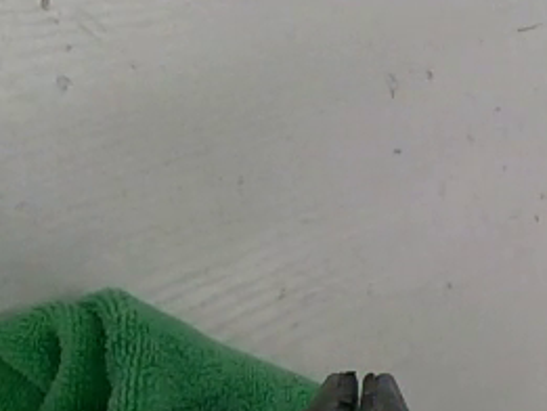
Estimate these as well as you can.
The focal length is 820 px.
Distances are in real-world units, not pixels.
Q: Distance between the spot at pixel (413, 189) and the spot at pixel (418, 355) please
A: 5.3 centimeters
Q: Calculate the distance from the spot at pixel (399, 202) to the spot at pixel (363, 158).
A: 1.9 centimeters
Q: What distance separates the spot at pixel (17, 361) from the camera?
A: 18.8 centimeters
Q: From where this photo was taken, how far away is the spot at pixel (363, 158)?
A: 24.6 centimeters
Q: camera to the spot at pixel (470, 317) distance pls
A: 26.8 centimeters
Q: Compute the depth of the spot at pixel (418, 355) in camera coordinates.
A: 25.7 centimeters
